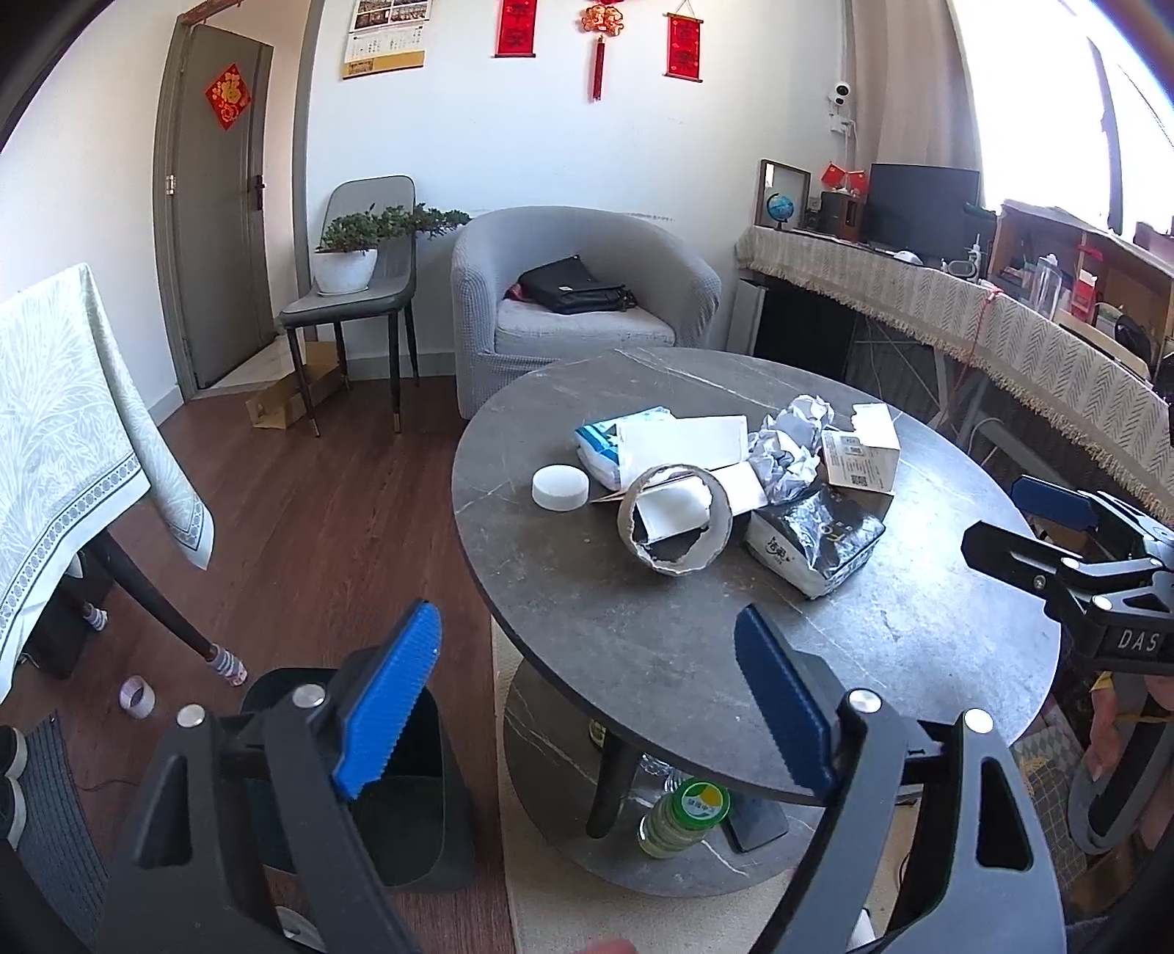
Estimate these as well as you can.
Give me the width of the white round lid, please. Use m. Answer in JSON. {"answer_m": 0.030}
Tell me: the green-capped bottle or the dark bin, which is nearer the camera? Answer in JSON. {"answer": "green-capped bottle"}
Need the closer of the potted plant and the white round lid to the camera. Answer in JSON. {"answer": "white round lid"}
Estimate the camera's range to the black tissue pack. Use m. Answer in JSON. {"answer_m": 0.197}
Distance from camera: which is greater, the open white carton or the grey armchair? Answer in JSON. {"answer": "grey armchair"}
